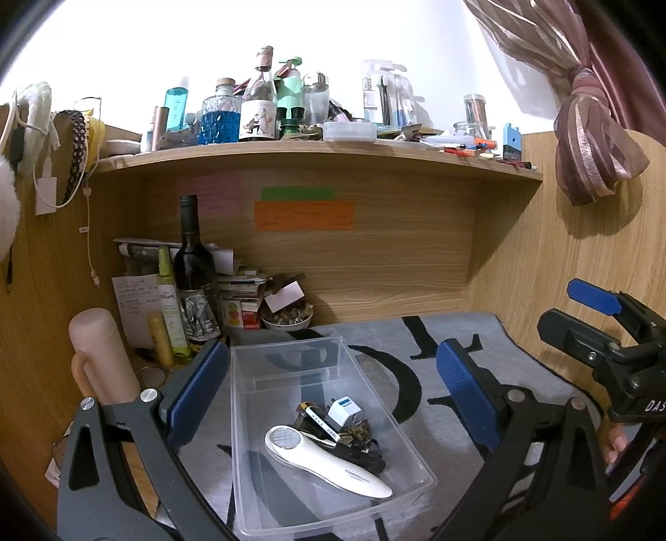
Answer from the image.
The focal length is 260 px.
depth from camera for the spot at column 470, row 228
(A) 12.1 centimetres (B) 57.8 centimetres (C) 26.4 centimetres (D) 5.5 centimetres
B
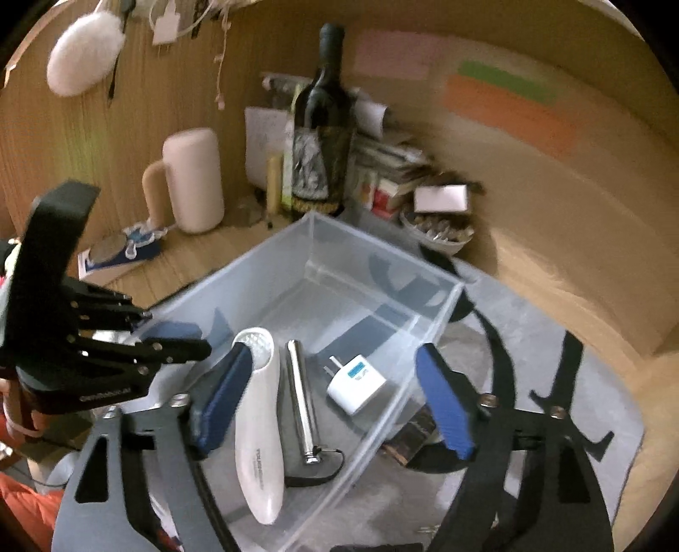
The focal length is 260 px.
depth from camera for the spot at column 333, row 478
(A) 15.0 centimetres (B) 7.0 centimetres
A
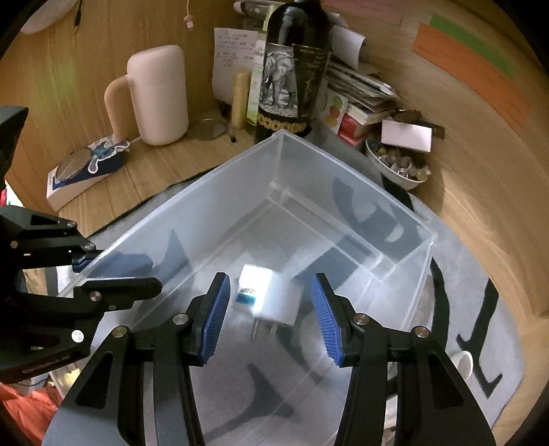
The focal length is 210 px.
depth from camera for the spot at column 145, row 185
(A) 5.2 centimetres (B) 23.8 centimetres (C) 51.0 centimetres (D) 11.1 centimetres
B
